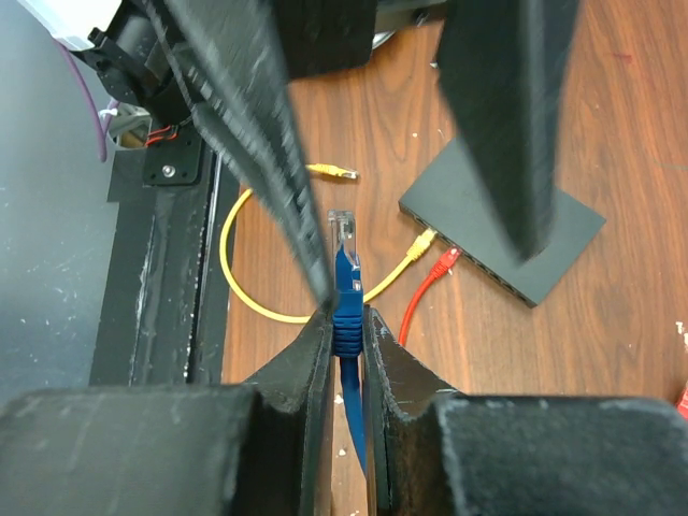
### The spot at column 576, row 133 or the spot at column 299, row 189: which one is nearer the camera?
spot at column 299, row 189

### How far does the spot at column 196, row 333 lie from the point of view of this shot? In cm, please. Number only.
44.4

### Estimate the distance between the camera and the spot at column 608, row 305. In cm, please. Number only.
37.6

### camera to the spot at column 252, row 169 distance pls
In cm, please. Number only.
11.8

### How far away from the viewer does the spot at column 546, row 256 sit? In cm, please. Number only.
37.2

